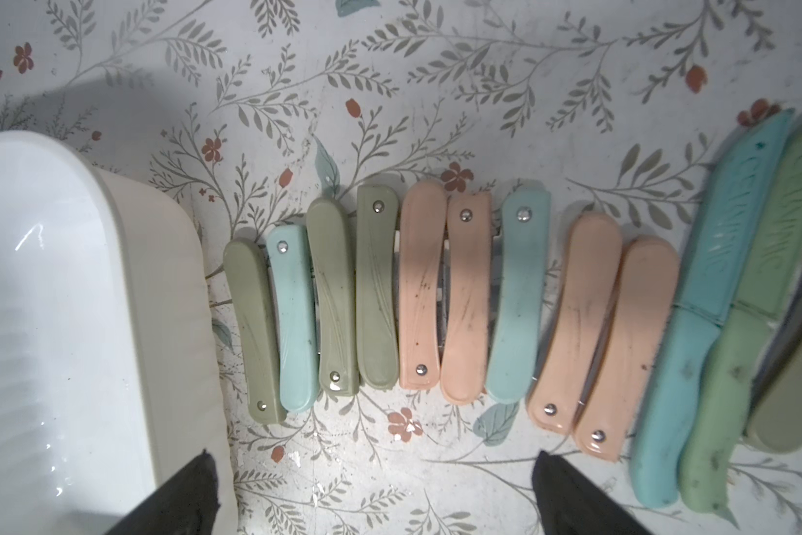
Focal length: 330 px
[request] Where's the teal sheathed knife marked CERAMIC at (x=729, y=214) relative to the claw, left or right?
[reply] right
[request] how far do I still have to push forward to be even with the teal sheathed knife marked CERAMIC at (x=729, y=214)
Measure in m.
[reply] 0.080
[request] To have my jaws aim straight at the teal sheathed knife marked CERAMIC at (x=729, y=214), which way in my camera view: up or down?
[reply] up
